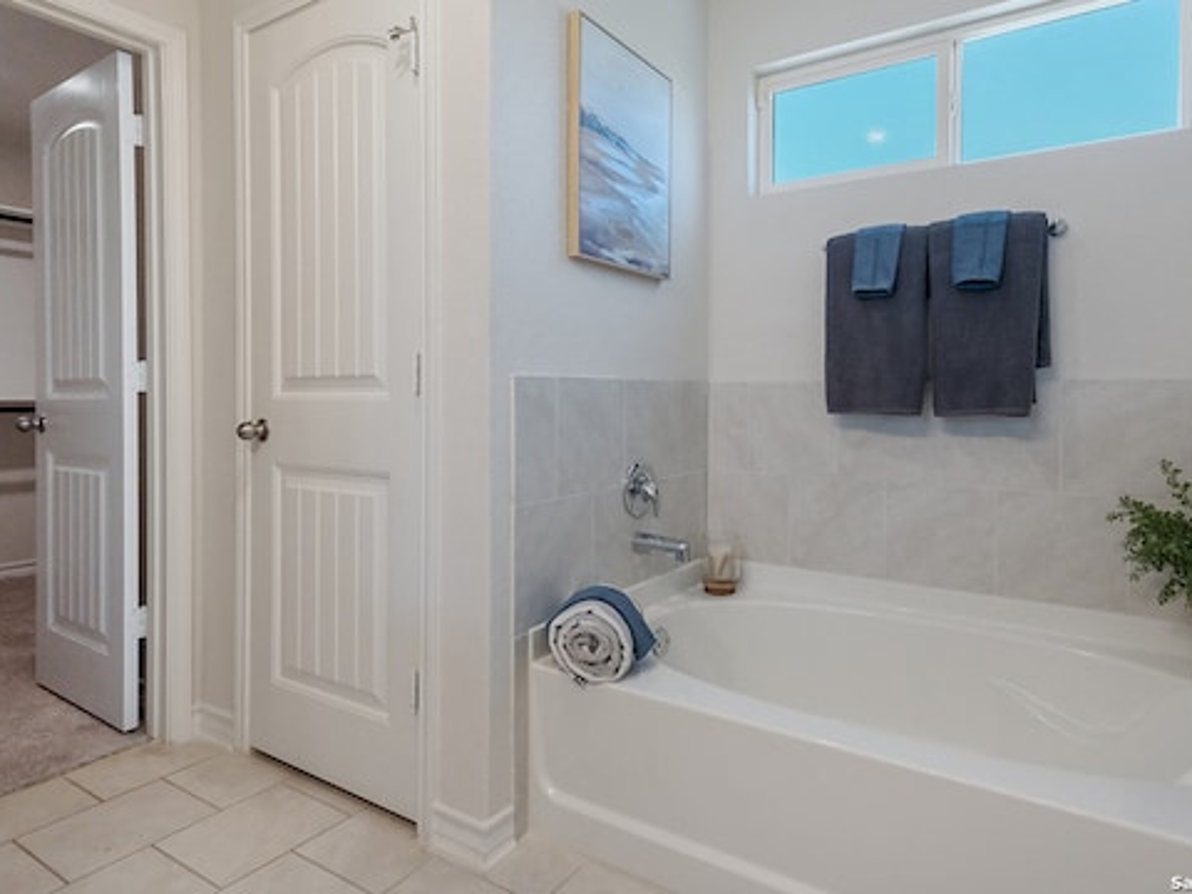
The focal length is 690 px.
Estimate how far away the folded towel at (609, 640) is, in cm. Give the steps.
Edge pixels: (546, 636), (657, 637)
Real size ≈ 25.3 cm
Size in pixels = √((657 − 546)² + (637 − 636)²) = 111 px
Distance from the camera = focal length × real size / size in pixels = 690 × 25.3 / 111 = 157.3 cm
